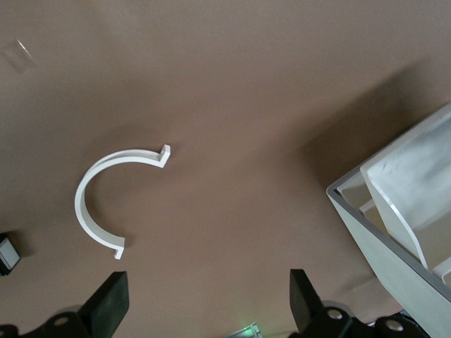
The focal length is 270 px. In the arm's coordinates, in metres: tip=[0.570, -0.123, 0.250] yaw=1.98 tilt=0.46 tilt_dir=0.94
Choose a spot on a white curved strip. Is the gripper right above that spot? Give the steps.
White curved strip: at (108, 239)
Where the gripper would land: (175, 135)
Gap right in the picture: about -0.118 m
Gap up in the picture: about -0.148 m
Picture right, in the arm's axes = (cos(yaw), sin(yaw)) = (cos(1.98), sin(1.98)) = (-0.398, 0.917)
Picture up, in the arm's axes = (-sin(yaw), cos(yaw)) = (-0.917, -0.398)
Move = gap right * picture right + gap up * picture up = -0.118 * (-0.398, 0.917) + (-0.148) * (-0.917, -0.398) = (0.183, -0.049) m
New position = tip + move = (0.570, -0.123) + (0.183, -0.049) = (0.753, -0.172) m
Distance to move = sqrt(0.183^2 + (-0.049)^2) = 0.189 m
Lined up (within 0.02 m)? 0.189 >= 0.02, so no
